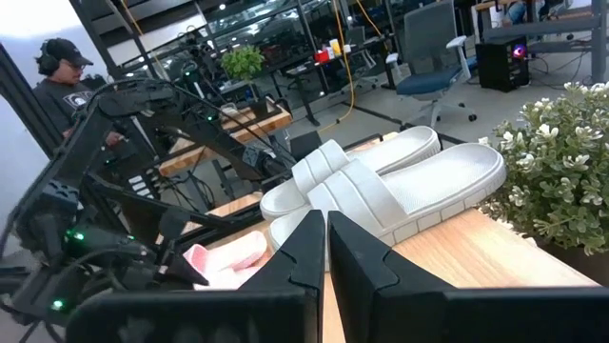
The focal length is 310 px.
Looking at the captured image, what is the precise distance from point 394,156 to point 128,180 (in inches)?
69.11

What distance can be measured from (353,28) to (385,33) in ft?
1.524

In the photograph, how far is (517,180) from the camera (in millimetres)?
314

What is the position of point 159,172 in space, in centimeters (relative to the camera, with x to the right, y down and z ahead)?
(-81.4, 1.6, 176.1)

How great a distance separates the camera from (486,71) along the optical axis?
3.307 metres

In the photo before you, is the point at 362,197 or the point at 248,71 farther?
the point at 248,71

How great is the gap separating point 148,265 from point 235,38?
4.536 meters

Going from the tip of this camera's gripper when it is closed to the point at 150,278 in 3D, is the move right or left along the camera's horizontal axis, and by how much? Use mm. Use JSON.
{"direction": "left", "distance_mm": 221}

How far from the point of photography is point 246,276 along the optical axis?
57.3cm

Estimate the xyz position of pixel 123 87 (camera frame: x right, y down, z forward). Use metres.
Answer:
(-0.284, -0.131, 0.488)

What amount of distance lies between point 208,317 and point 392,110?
13.114ft

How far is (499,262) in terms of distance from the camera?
0.247 m

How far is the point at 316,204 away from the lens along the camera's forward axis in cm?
32.6

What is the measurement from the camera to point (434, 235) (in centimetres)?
29.6

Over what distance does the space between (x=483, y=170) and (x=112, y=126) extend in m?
0.502

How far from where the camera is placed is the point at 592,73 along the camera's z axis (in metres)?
2.709

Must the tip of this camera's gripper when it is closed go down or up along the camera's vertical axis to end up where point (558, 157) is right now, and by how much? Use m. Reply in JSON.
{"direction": "up", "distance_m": 0.030}

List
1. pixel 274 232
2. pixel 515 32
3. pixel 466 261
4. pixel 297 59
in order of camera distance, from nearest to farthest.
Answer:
pixel 466 261, pixel 274 232, pixel 515 32, pixel 297 59

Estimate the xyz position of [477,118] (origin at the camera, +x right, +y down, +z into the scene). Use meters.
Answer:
(1.605, -0.472, 2.835)

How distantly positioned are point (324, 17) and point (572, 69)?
2.950 meters

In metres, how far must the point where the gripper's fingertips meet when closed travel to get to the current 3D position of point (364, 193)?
0.193

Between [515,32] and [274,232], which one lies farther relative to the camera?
[515,32]

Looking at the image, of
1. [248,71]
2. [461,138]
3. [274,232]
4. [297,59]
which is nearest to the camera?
[274,232]

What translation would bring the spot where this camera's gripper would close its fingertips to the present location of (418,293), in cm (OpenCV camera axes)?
(0.5, -0.2, -6.8)

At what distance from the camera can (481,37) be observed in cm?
338.1

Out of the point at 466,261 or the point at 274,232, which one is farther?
the point at 274,232

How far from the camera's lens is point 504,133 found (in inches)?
12.47
